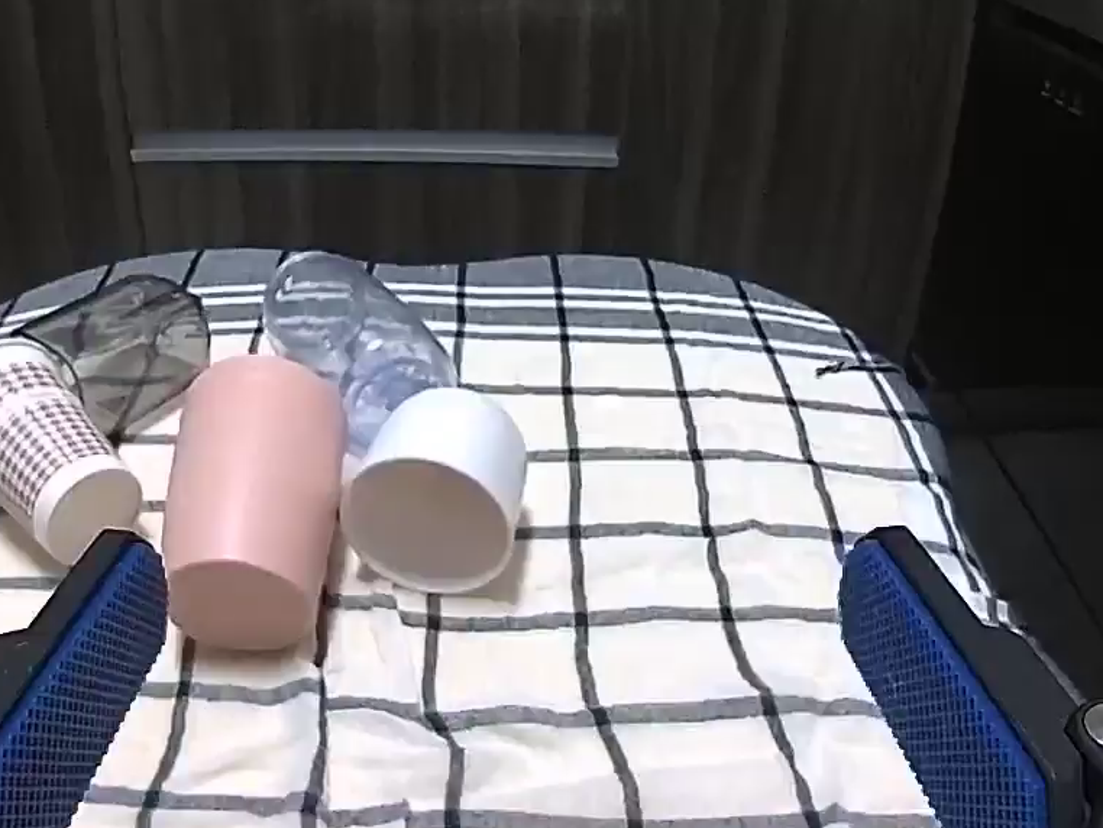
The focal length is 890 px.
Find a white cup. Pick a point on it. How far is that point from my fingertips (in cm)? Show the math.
Where the fingertips would meet: pixel (511, 536), depth ≈ 12.9 cm
White cup: pixel (436, 488), depth ≈ 32.1 cm
Ahead = object depth − fingertip depth = 32.1 − 12.9 = 19.2 cm
Right of the fingertips ≈ -2.6 cm
Down from the fingertips ≈ 3.6 cm
Straight-line distance = √(ahead² + right² + down²) = √(19.2² + (-2.6)² + 3.6²) = 19.7 cm
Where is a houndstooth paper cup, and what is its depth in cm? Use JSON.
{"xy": [10, 417], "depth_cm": 33.7}
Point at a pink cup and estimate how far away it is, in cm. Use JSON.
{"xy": [259, 443], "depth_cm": 32.7}
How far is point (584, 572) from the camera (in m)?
0.354
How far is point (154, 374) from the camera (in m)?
0.438
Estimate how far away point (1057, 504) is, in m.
0.714
